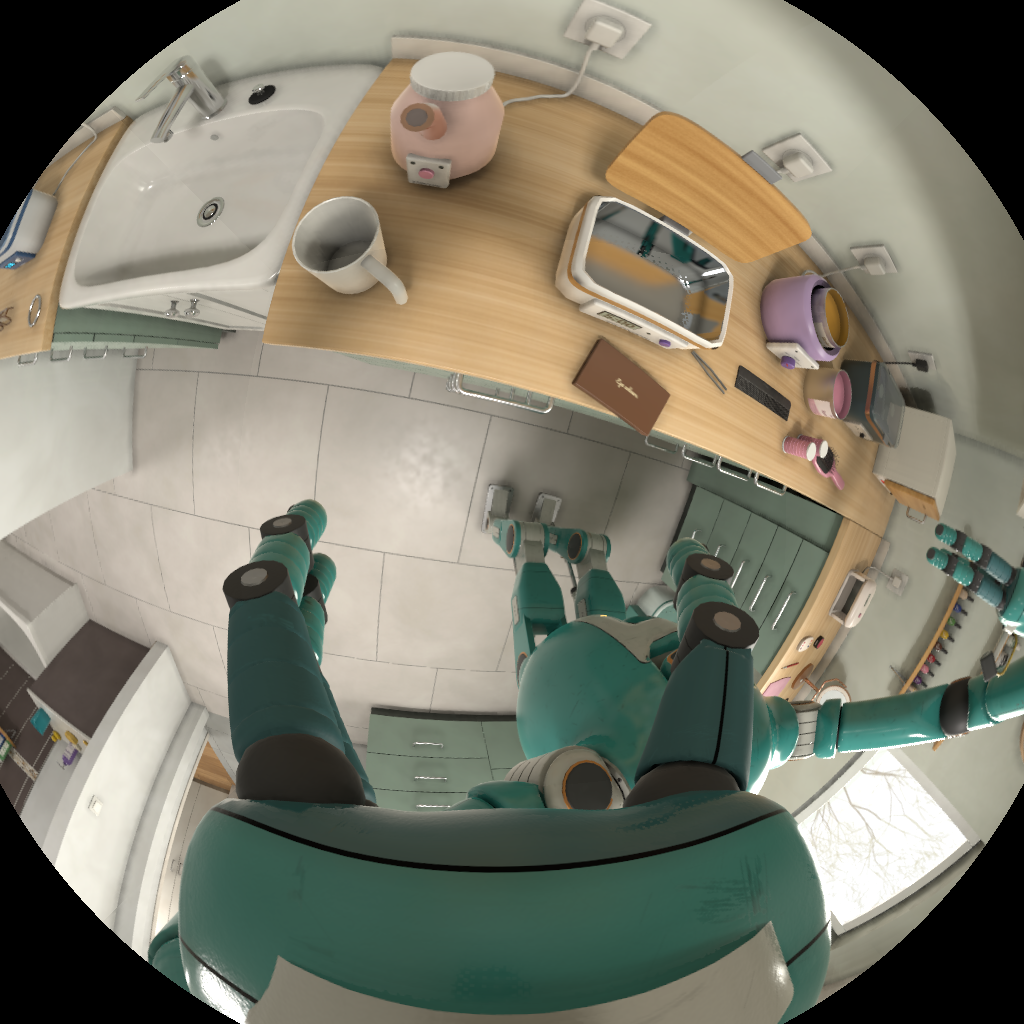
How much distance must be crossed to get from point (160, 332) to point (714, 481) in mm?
2050

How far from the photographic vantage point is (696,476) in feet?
4.79

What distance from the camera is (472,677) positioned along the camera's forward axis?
1663 mm

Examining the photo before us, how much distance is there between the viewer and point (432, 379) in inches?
45.29

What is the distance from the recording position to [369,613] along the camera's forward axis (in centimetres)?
141.2

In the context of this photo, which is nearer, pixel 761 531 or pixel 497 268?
pixel 497 268

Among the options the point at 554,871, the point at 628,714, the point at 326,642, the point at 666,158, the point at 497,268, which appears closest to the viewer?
the point at 554,871

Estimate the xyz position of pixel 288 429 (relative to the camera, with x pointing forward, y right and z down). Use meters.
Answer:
(1.085, -0.826, -0.305)

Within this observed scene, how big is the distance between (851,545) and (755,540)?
382 millimetres

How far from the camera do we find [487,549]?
4.672 feet

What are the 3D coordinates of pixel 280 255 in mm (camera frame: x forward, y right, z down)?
(285, -290, -322)

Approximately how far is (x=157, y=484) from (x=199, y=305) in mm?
1151

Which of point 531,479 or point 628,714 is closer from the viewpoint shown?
point 628,714

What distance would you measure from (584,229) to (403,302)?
0.673ft

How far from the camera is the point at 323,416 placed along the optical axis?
1.10 metres

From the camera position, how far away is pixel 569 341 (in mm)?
389

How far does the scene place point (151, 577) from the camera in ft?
3.57

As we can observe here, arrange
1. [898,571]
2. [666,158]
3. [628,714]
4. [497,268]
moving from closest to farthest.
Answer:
[666,158] < [497,268] < [628,714] < [898,571]

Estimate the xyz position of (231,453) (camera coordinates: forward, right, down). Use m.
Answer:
(1.050, -1.102, -0.230)

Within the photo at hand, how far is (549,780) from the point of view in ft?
0.85

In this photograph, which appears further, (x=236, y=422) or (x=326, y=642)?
(x=326, y=642)

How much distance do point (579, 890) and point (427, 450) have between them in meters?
1.28

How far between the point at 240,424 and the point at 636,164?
1.42 meters
